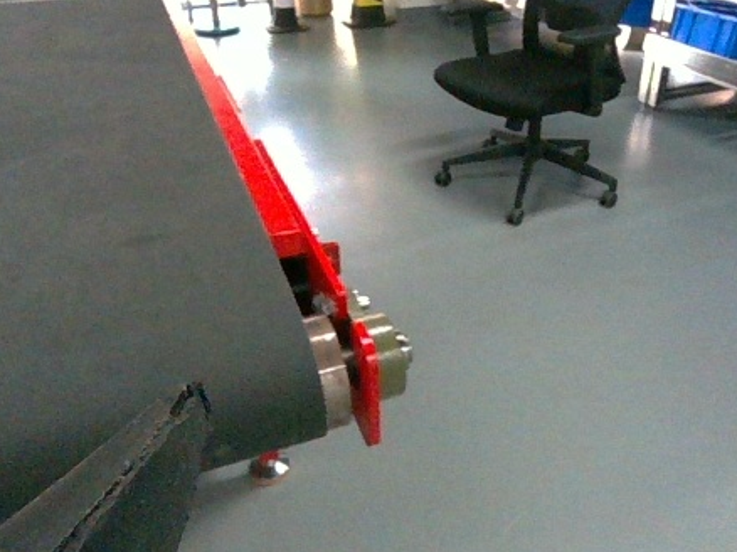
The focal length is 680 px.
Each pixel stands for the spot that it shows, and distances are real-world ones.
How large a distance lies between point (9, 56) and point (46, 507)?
1.208m

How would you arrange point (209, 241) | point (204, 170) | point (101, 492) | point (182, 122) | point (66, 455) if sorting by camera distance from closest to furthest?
1. point (101, 492)
2. point (66, 455)
3. point (209, 241)
4. point (204, 170)
5. point (182, 122)

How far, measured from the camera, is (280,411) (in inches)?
18.11

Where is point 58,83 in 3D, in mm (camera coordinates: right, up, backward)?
(-437, 273, -973)

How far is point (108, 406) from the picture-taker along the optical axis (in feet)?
1.412

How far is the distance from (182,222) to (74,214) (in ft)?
0.339

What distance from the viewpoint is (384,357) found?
1.582 feet

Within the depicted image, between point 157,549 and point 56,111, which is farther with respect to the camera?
point 56,111

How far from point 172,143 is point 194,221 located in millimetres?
203

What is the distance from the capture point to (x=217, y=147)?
0.766m

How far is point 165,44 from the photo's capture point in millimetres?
1132

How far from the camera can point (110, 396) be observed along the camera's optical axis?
0.433 metres

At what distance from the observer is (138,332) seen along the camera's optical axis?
0.481 meters

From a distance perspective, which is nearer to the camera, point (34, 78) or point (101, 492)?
point (101, 492)

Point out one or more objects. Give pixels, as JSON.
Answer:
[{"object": "office chair", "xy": [546, 53]}]

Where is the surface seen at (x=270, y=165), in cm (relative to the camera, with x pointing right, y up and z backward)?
(-10.4, 11.7, -72.2)

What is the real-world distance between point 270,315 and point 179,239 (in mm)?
141

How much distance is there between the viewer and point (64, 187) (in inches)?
26.91
